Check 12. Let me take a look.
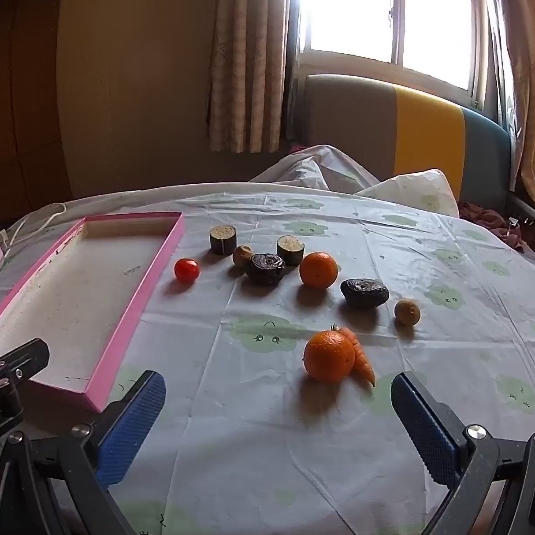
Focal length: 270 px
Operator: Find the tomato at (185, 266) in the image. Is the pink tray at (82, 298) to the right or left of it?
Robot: left
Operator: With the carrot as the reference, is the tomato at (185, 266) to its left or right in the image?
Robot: left
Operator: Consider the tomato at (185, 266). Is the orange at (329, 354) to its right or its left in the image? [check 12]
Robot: right
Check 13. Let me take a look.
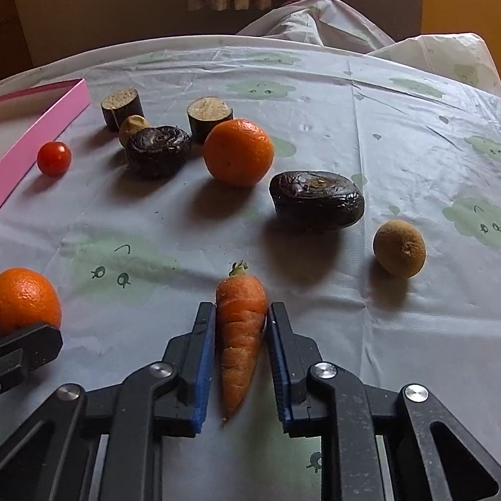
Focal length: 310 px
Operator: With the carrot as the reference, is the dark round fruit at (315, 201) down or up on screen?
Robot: up
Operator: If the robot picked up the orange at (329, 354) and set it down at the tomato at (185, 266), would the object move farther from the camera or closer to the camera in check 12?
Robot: farther
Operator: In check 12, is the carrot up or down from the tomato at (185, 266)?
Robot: down
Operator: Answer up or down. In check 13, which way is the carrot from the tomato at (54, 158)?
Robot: down
